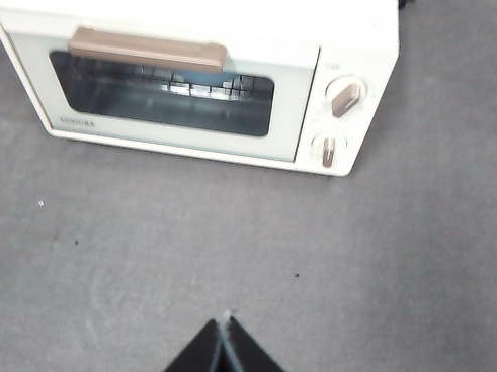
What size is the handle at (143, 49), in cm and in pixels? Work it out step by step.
Actual size ≈ 13.2 cm
Opposite edges: (70, 40), (224, 59)
Size in pixels = √((224 − 70)² + (59 − 40)²) = 155 px
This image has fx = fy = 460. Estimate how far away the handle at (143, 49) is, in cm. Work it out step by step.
Depth = focal length × actual size / size in pixels = 460 × 13.2 / 155 = 39.2 cm
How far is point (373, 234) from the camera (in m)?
0.522
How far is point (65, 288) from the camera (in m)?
0.483
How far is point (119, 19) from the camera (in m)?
0.386
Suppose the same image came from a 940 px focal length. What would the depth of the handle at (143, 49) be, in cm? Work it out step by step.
Depth = focal length × actual size / size in pixels = 940 × 13.2 / 155 = 80.1 cm
